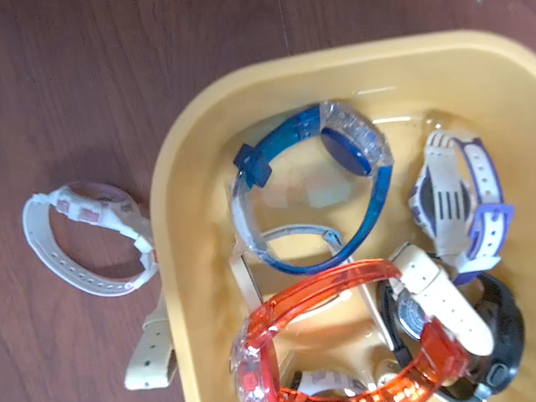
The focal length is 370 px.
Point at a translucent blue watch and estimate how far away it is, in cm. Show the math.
Pixel: (353, 141)
Edge pixels: (238, 236), (388, 146)
Span in pixels = sqrt((388 - 238)**2 + (236 - 146)**2) = 175 px
True span ~ 7.8 cm
Depth = focal length * true span / span in pixels = 370 * 7.8 / 175 = 16.5 cm
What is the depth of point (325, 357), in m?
0.212
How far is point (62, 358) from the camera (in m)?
0.212
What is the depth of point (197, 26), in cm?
19.3
